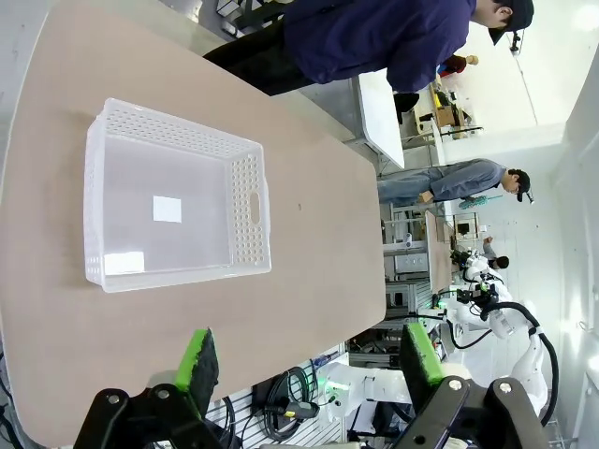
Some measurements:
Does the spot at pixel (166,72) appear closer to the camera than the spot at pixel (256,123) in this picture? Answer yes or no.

Yes.

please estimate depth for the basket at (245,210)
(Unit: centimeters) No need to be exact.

55 cm.

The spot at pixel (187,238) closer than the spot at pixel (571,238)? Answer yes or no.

Yes.

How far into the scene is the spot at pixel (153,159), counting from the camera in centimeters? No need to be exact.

45 cm.

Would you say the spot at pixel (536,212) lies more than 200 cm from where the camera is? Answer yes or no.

Yes.

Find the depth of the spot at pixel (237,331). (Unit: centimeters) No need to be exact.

55 cm.

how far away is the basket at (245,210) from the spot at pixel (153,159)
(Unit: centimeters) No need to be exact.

17 cm.

